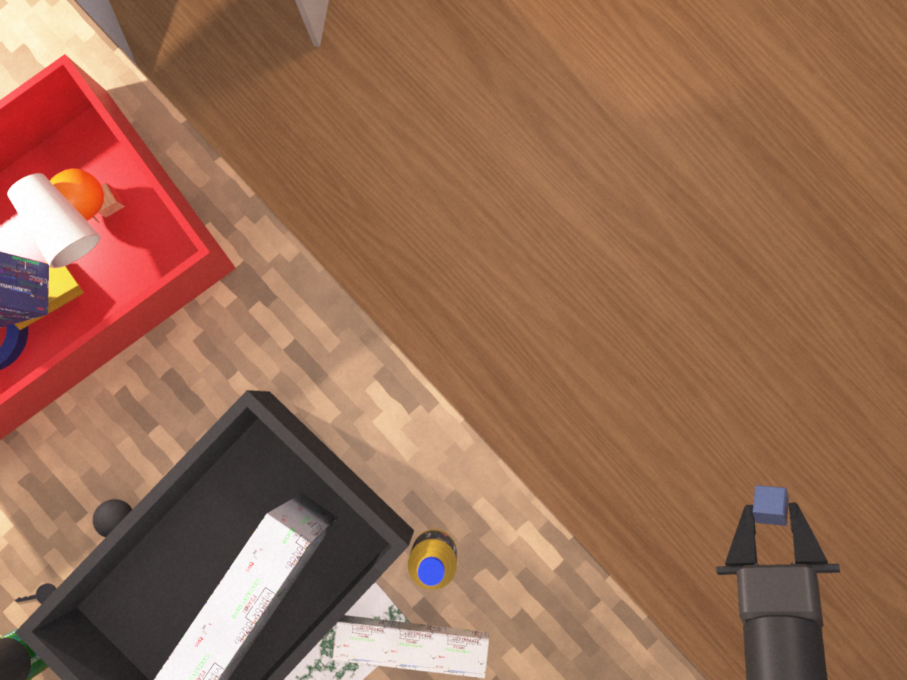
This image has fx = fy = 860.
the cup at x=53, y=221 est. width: 0.055 m
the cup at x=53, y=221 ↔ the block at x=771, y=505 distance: 0.844 m
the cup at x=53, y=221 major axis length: 0.110 m
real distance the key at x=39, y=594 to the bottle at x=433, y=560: 0.528 m
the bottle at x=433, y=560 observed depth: 0.971 m
